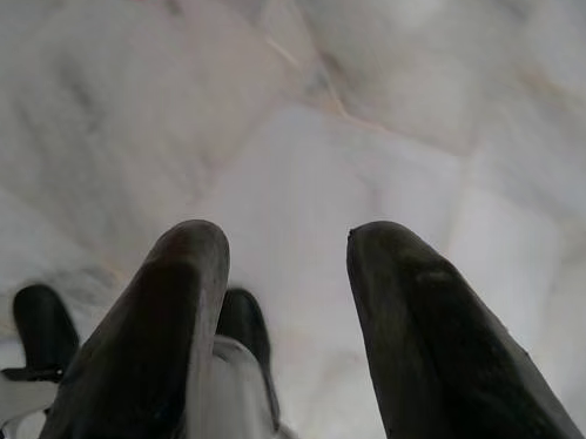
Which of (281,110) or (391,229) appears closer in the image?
(391,229)

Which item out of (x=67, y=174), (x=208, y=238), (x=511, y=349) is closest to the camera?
(x=511, y=349)

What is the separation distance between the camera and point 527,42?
2.085ft

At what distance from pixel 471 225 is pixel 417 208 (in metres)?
0.075

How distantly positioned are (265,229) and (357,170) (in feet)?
0.469

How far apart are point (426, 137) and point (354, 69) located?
0.131m

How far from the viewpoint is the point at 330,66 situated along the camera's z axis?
0.624 metres

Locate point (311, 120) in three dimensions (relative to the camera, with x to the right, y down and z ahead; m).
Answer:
(0.024, -0.130, 0.624)

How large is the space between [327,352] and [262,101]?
1.120ft

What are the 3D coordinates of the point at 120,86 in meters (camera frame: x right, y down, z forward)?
(-0.231, -0.178, 0.613)

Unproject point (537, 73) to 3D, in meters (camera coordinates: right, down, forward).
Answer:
(0.319, -0.192, 0.636)

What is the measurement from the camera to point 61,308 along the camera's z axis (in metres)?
0.612

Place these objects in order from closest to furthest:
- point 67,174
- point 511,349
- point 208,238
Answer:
point 511,349 → point 208,238 → point 67,174

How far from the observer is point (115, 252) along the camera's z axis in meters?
0.616

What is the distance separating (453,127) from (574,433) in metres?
0.616

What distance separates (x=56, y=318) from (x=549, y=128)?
0.692 m

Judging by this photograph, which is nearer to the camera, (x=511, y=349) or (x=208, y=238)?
(x=511, y=349)

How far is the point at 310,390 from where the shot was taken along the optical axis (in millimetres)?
630

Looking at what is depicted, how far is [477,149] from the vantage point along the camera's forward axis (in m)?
0.634

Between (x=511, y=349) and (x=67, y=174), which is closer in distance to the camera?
(x=511, y=349)

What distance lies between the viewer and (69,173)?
0.612m

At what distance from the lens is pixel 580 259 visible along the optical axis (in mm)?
645

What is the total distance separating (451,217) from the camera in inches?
25.01
